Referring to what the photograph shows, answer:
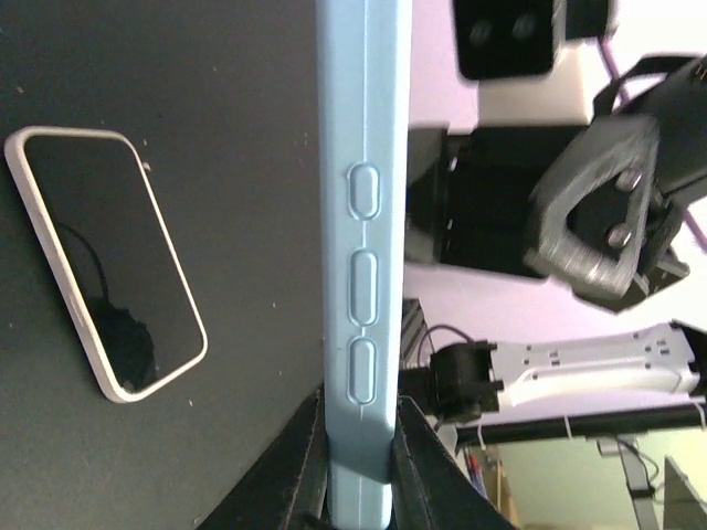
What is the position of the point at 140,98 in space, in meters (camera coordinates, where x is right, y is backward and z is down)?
(-0.152, -0.305, -0.120)

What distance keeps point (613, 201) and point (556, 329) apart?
0.703 metres

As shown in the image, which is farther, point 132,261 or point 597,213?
point 132,261

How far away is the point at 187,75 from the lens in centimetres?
35.9

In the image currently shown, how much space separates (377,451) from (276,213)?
0.386 metres

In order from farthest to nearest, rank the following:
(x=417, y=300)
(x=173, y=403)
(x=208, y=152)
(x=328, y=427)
1. (x=417, y=300)
2. (x=208, y=152)
3. (x=173, y=403)
4. (x=328, y=427)

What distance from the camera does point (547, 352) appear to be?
0.479 metres

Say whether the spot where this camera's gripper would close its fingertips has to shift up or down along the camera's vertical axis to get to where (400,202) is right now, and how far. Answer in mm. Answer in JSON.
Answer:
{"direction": "up", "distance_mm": 42}

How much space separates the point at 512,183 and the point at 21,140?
23.5 centimetres

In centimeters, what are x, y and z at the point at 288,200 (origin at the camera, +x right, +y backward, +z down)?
(-7.1, -46.8, -7.3)

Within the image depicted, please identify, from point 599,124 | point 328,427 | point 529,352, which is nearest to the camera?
point 328,427

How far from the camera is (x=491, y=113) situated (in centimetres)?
20.0

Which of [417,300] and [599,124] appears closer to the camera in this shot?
[599,124]

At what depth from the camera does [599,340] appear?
1.537 feet

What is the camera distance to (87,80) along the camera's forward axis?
10.55 inches

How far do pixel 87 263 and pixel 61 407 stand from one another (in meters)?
0.073

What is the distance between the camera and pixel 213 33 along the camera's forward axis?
410mm

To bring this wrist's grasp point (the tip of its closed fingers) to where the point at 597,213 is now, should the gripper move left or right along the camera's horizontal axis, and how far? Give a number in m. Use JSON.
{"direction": "right", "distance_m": 0.090}

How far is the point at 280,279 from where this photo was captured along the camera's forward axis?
0.414 metres

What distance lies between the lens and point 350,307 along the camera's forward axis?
64mm

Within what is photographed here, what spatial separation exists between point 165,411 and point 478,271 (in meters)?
0.202

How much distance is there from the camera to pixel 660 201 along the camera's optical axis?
238mm

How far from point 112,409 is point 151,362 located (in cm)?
3.1

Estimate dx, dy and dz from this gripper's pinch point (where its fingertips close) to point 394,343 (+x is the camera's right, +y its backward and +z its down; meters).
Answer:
(0.006, 0.029, -0.021)

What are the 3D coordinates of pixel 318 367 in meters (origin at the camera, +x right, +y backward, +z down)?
(-0.037, -0.442, 0.101)

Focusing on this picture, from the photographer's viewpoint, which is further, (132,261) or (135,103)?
(135,103)

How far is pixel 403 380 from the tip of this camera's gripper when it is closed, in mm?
462
